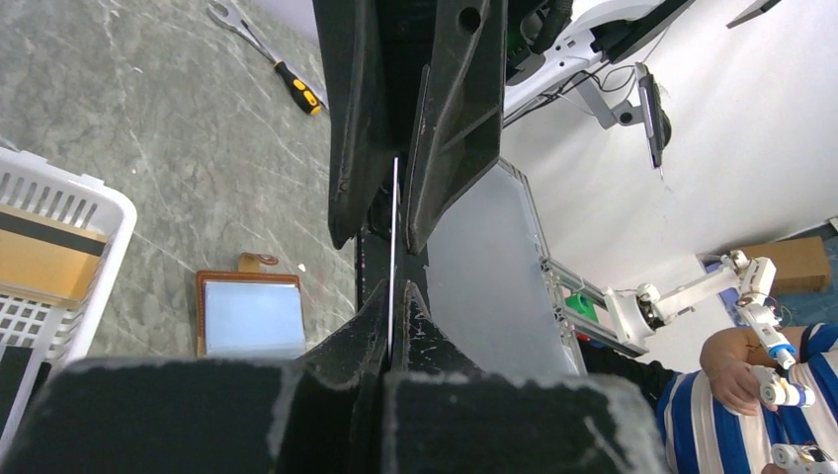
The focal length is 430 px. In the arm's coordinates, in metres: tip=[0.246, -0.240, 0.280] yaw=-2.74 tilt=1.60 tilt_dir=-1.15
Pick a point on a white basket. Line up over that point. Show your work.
White basket: at (41, 190)
Spot straight below the gripper: (158, 447)
Error right in the image ≈ -0.143 m
Error up in the image ≈ 0.136 m
Image right, in the arm's axes = (cos(yaw), sin(yaw)) = (cos(-2.74), sin(-2.74)) = (-0.920, -0.391)
Image up, in the arm's axes = (-sin(yaw), cos(yaw)) = (0.391, -0.920)
Move = error right · image right + error up · image up = -0.143 · (-0.920, -0.391) + 0.136 · (0.391, -0.920) = (0.185, -0.069) m
Target = tip + move = (0.246, -0.240) + (0.185, -0.069) = (0.431, -0.309) m
Length of the move = √(0.185² + (-0.069)²) = 0.197 m
Already lined up (within 0.02 m)? 0.197 ≥ 0.02, so no
